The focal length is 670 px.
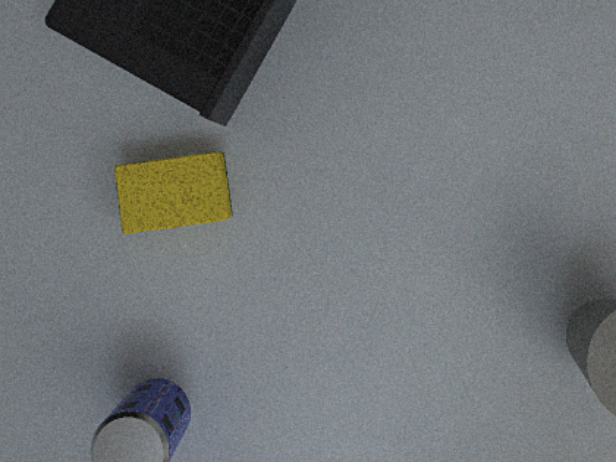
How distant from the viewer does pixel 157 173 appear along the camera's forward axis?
0.697m

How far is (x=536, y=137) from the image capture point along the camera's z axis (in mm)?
722

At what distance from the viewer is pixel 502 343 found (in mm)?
742

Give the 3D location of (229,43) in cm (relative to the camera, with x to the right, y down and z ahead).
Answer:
(-8.5, -20.4, 70.9)

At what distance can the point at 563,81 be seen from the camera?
71.6 cm

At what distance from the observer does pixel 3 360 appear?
2.489ft

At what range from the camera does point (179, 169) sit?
0.696 m

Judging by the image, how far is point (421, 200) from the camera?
2.398 ft

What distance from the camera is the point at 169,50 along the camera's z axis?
0.711 m

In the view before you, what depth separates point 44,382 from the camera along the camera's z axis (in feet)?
2.492

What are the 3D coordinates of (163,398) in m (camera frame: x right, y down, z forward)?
(-0.146, 0.166, 0.702)

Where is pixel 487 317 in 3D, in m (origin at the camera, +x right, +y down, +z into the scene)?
(0.193, 0.091, 0.740)
